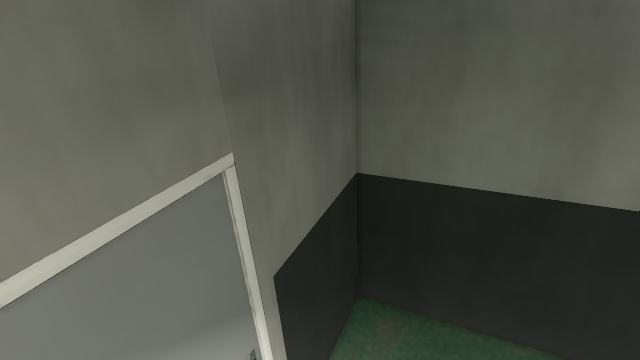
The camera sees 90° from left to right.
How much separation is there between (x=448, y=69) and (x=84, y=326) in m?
2.080

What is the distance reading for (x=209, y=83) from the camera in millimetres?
1018

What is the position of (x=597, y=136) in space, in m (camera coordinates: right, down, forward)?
(1.555, -0.244, 1.792)

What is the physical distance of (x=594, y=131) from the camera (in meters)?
1.788

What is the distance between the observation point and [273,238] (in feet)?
4.982

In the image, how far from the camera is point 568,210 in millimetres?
2016

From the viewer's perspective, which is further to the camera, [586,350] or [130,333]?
[586,350]

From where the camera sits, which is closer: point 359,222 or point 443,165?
point 443,165

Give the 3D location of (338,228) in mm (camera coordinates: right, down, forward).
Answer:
(135, 355, 2339)

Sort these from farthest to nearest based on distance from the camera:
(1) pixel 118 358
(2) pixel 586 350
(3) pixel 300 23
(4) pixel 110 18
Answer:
(2) pixel 586 350 → (3) pixel 300 23 → (1) pixel 118 358 → (4) pixel 110 18

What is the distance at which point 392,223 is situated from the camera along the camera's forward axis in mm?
2617

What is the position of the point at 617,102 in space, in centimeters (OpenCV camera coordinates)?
(157.5, -41.0, 169.2)

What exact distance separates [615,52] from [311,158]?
1.631 meters

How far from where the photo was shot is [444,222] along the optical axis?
7.925ft

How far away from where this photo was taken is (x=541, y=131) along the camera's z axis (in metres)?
1.896

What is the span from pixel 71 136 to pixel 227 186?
0.544 m

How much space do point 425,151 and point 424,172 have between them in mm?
163

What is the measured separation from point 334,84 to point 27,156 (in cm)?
154.4

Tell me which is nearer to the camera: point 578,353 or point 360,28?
point 360,28

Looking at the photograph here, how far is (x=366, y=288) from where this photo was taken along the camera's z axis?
3.064m

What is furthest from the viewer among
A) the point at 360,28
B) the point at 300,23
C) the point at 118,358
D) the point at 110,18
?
the point at 360,28

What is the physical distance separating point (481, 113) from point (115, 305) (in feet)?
6.770

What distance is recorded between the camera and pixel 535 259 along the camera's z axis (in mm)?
2242
